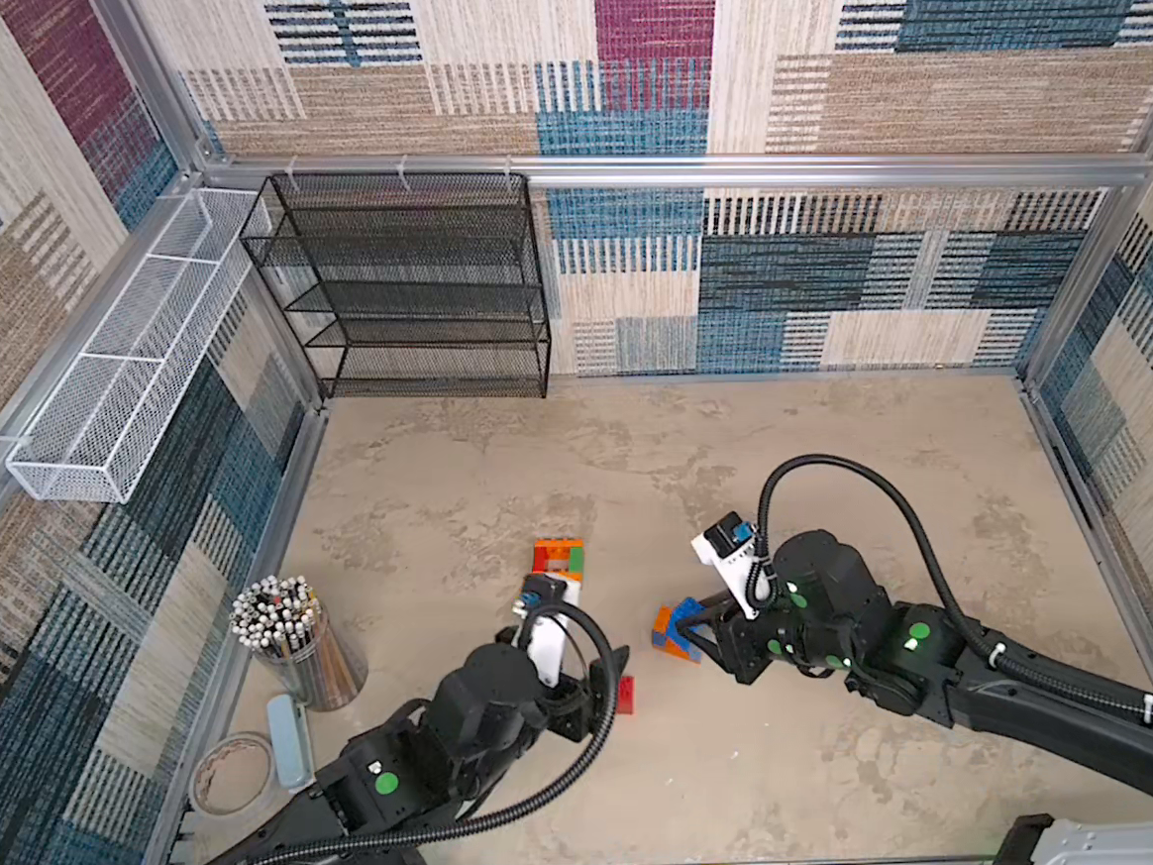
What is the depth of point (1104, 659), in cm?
92.4
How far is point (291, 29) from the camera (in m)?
0.83
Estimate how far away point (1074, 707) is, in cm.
49.6
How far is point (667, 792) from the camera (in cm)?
83.9
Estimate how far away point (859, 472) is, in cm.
71.6
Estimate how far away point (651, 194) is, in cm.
101.6
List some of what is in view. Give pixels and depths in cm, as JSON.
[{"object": "white wire mesh basket", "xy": [94, 437], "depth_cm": 71.6}, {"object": "black wire mesh shelf", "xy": [394, 284], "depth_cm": 112.0}, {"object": "cup of pens", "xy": [284, 621], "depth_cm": 76.6}]
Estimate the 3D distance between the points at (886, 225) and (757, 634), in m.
0.67
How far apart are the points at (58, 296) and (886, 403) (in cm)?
107.0
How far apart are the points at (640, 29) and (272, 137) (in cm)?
47.5
